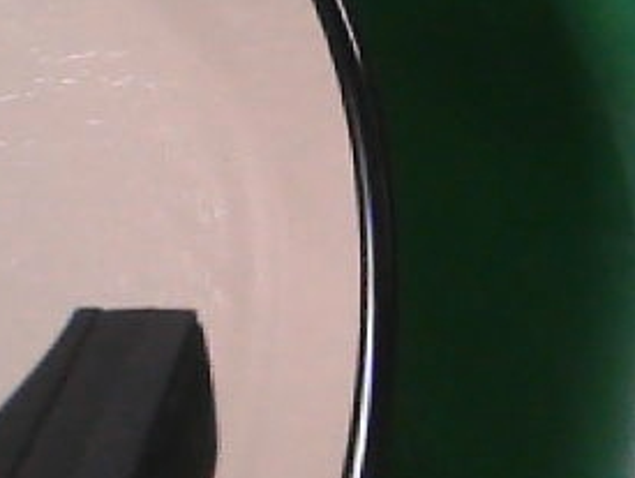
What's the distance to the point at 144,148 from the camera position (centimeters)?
25
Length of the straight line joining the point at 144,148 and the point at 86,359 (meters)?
0.15
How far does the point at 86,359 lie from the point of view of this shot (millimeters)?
98
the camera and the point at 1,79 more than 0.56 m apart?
no
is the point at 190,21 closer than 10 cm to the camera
no
